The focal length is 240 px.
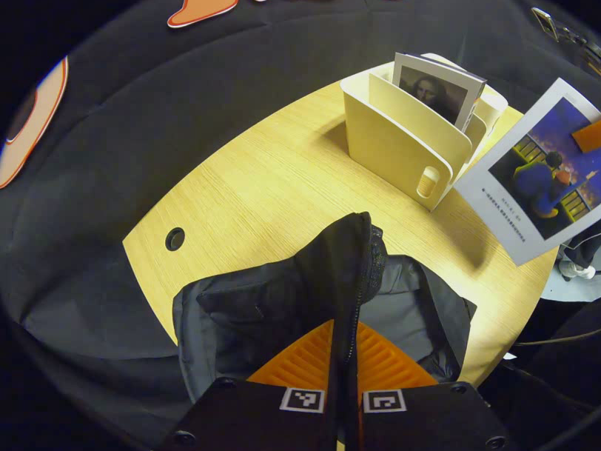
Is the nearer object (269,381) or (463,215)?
(269,381)

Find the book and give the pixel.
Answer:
[554, 172]

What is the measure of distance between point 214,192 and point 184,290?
0.232m

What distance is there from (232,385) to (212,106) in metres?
0.501

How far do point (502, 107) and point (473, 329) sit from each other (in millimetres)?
492

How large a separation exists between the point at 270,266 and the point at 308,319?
0.100m

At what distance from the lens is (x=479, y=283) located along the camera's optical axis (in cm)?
30.1

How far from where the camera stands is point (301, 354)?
0.315 ft

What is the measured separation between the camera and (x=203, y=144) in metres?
0.462

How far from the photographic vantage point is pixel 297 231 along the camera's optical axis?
394 mm

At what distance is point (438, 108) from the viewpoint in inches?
11.44

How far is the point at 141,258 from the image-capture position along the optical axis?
16.39 inches

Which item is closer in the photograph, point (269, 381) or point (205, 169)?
point (269, 381)

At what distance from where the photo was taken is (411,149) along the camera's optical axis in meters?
0.282

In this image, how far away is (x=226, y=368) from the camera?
267 mm

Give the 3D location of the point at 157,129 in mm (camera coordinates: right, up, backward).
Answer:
(-283, 203, -358)

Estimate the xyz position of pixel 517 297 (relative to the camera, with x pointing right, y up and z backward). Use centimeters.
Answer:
(37.9, -14.7, -26.9)

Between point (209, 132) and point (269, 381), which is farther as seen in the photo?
point (209, 132)
